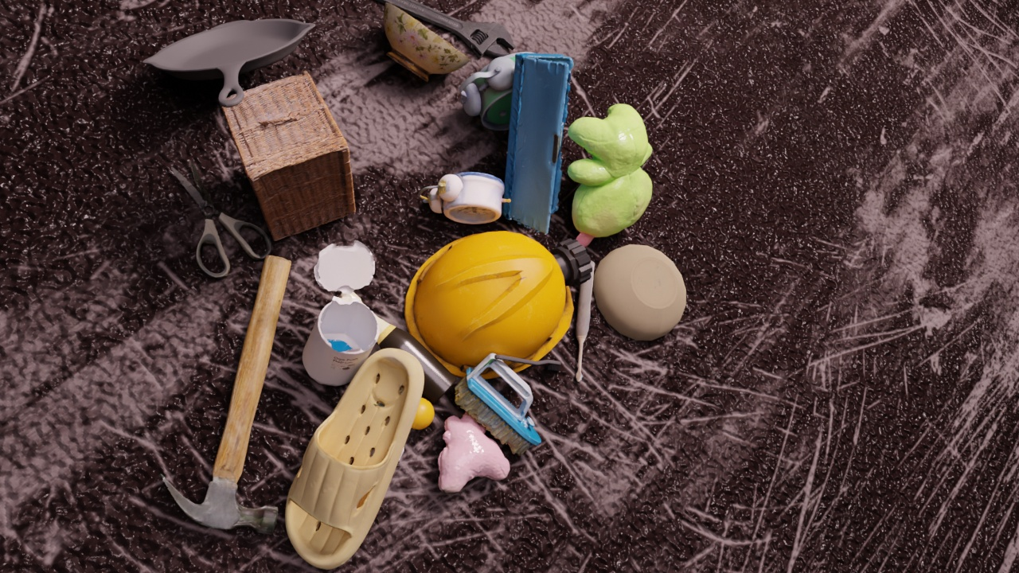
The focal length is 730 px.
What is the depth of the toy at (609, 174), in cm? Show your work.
Opposite edges: (609, 107), (622, 230)
Real span parallel to the image plane ≈ 18.2 cm
Span in the image = √((622 - 609)² + (230 - 107)²) = 124 px
Distance from the camera = focal length × real span / span in the image = 730 × 18.2 / 124 = 107.1 cm
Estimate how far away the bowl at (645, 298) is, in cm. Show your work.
Opposite edges: (640, 244), (640, 340)
Real span parallel to the image plane ≈ 14.5 cm
Span in the image = 340 - 244 = 96 px
Distance from the camera = focal length × real span / span in the image = 730 × 14.5 / 96 = 110.3 cm
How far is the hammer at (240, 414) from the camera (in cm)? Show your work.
Opposite edges: (271, 256), (256, 530)
Real span parallel to the image plane ≈ 32.9 cm
Span in the image = √((271 - 256)² + (530 - 256)²) = 274 px
Distance from the camera = focal length × real span / span in the image = 730 × 32.9 / 274 = 87.7 cm
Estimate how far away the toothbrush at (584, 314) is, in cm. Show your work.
Opposite edges: (590, 261), (579, 381)
Real span parallel to the image plane ≈ 17.6 cm
Span in the image = √((590 - 579)² + (381 - 261)²) = 121 px
Distance from the camera = focal length × real span / span in the image = 730 × 17.6 / 121 = 106.2 cm
